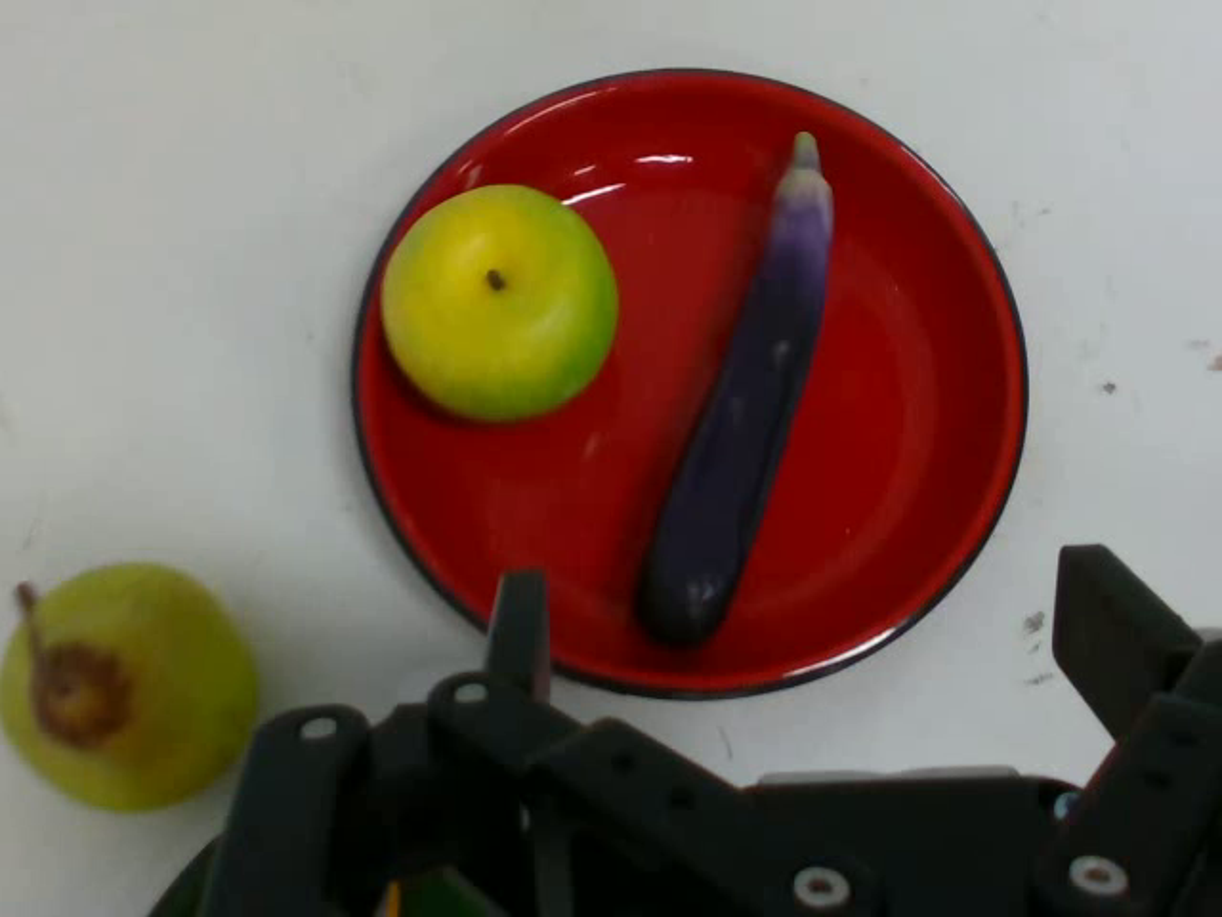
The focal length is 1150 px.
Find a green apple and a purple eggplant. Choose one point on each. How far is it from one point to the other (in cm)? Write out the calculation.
Green apple: at (501, 302), depth ≈ 38.7 cm
Purple eggplant: at (745, 411), depth ≈ 40.0 cm
Difference across the image ≈ 9.1 cm
Depth difference = 40.0 - 38.7 = 1.3 cm
Straight-line distance = sqrt(difference across the image^2 + depth difference^2) = sqrt(9.1^2 + 1.3^2) = 9.2 cm
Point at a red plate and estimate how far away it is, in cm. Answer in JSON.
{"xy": [915, 383], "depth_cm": 44.2}
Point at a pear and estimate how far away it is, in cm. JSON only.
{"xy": [123, 679], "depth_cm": 32.6}
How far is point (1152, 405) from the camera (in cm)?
44.7
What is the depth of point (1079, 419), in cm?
44.5
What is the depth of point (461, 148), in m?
0.442
